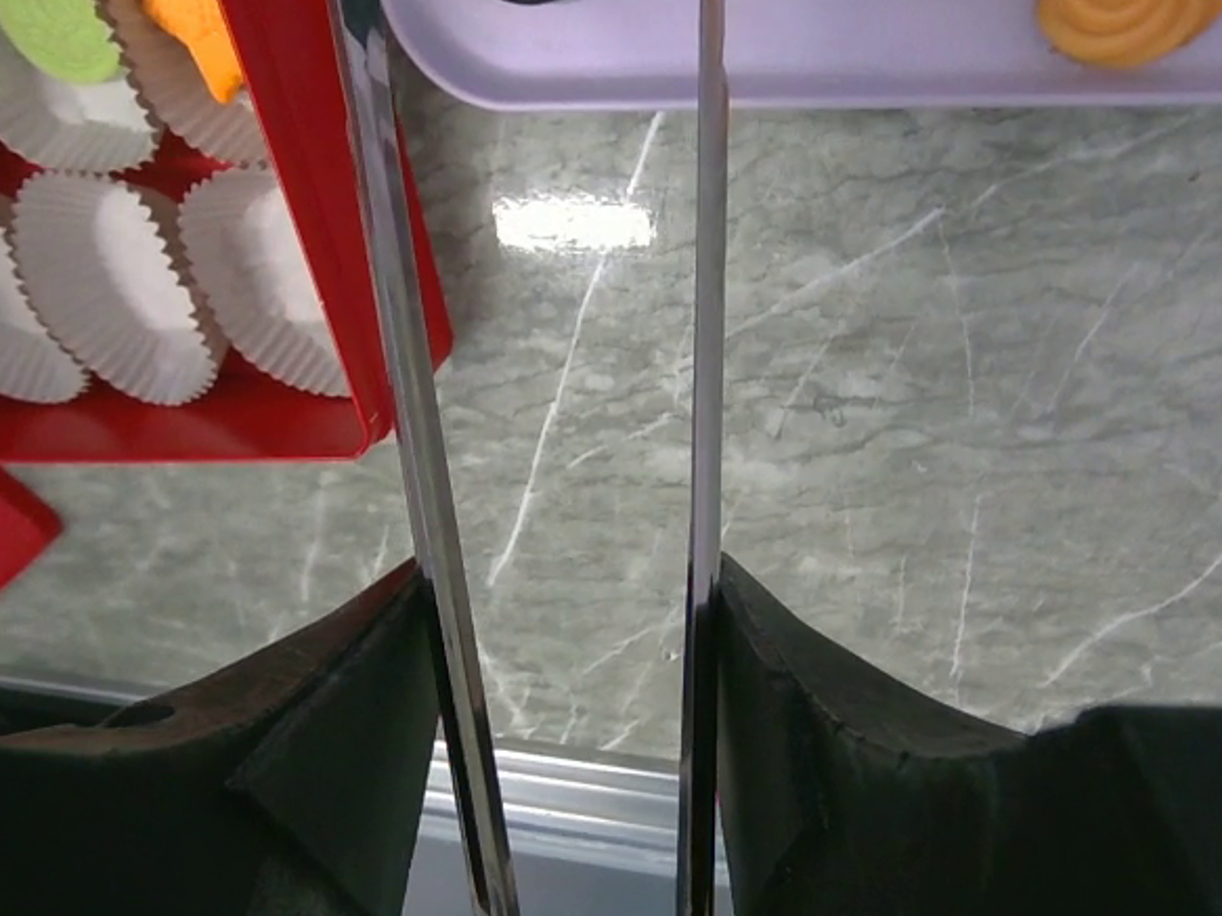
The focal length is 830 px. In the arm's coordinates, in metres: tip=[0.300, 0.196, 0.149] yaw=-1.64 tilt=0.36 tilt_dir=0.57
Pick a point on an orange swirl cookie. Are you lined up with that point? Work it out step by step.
Orange swirl cookie: at (1101, 15)
Where the gripper would land: (684, 290)
Error right in the image ~ 0.094 m
Error up in the image ~ 0.080 m
Image right, in the arm's axes = (cos(yaw), sin(yaw)) = (cos(-1.64), sin(-1.64)) = (-0.069, -0.998)
Image up, in the arm's axes = (-sin(yaw), cos(yaw)) = (0.998, -0.069)
Move = error right * image right + error up * image up = 0.094 * (-0.069, -0.998) + 0.080 * (0.998, -0.069) = (0.073, -0.099) m
New position = tip + move = (0.300, 0.196) + (0.073, -0.099) = (0.373, 0.097) m
Distance to move = sqrt(0.073**2 + (-0.099)**2) = 0.123 m
Lined up (within 0.02 m)? 0.123 >= 0.02, so no
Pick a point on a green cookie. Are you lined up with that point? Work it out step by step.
Green cookie: at (45, 9)
Where the gripper would land: (684, 290)
Error right in the image ~ -0.190 m
Error up in the image ~ 0.077 m
Image right, in the arm's axes = (cos(yaw), sin(yaw)) = (cos(-1.64), sin(-1.64)) = (-0.069, -0.998)
Image up, in the arm's axes = (-sin(yaw), cos(yaw)) = (0.998, -0.069)
Move = error right * image right + error up * image up = -0.190 * (-0.069, -0.998) + 0.077 * (0.998, -0.069) = (0.090, 0.184) m
New position = tip + move = (0.300, 0.196) + (0.090, 0.184) = (0.390, 0.380) m
Distance to move = sqrt(0.090**2 + 0.184**2) = 0.205 m
Lined up (within 0.02 m)? 0.205 >= 0.02, so no
